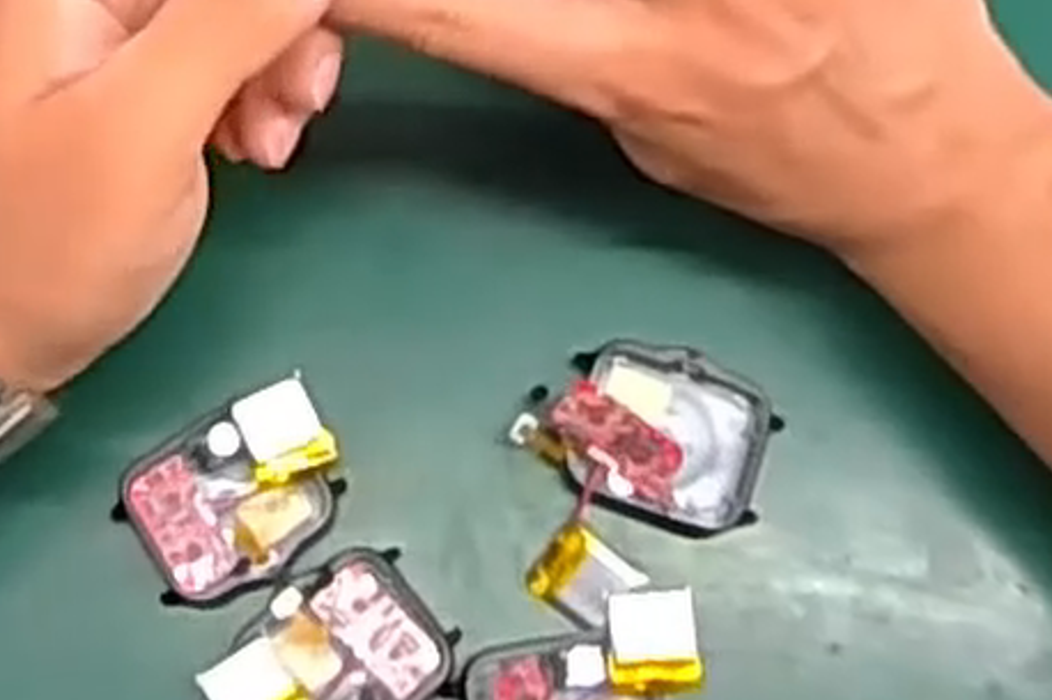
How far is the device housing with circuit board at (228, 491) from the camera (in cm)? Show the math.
Opposite edges: (146, 554), (336, 441)
Real size ≈ 5.1 cm
Size in the image = √((336 − 146)² + (554 − 441)²) = 221 px
Focal length ≈ 1660 px
Depth = focal length × real size ÷ size in the image = 1660 × 5.1 ÷ 221 = 38.3 cm
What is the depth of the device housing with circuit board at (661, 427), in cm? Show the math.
Opposite edges: (514, 419), (754, 518)
Real size ≈ 6.1 cm
Size in the image = √((754 − 514)² + (518 − 419)²) = 260 px
Depth = focal length × real size ÷ size in the image = 1660 × 6.1 ÷ 260 = 38.9 cm
